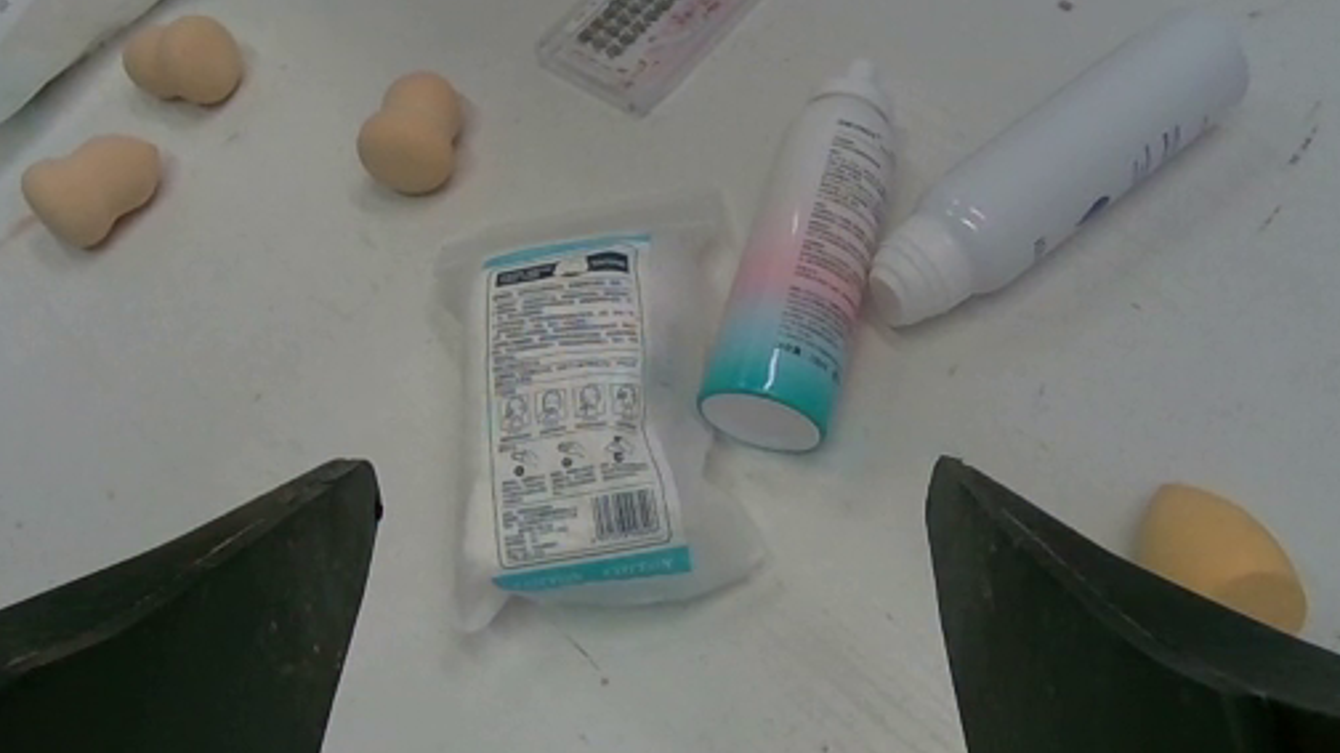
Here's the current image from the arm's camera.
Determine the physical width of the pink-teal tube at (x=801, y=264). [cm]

4.3cm, roughly.

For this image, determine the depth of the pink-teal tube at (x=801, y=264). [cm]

Approximately 34.6cm.

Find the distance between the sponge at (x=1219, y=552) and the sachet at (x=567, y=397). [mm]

Somewhere around 197mm.

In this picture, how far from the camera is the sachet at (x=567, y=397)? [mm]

335mm, roughly.

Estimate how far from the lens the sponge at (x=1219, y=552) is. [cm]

That's 28.7cm.

